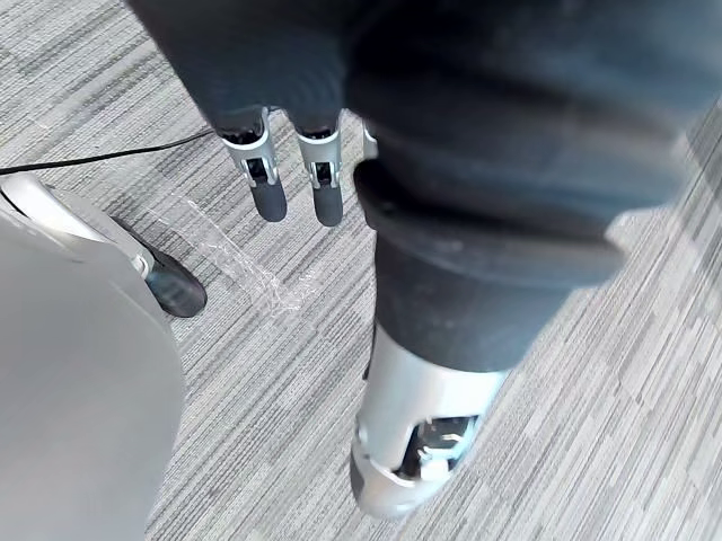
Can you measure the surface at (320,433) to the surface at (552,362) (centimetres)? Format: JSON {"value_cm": 61.4}
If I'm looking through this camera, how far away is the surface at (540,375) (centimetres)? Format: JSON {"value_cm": 86.6}
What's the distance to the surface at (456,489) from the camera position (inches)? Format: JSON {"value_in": 30.2}
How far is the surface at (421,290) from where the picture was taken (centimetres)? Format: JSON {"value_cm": 6.3}
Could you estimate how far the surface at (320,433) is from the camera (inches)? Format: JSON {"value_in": 24.9}
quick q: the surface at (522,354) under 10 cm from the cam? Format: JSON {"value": true}
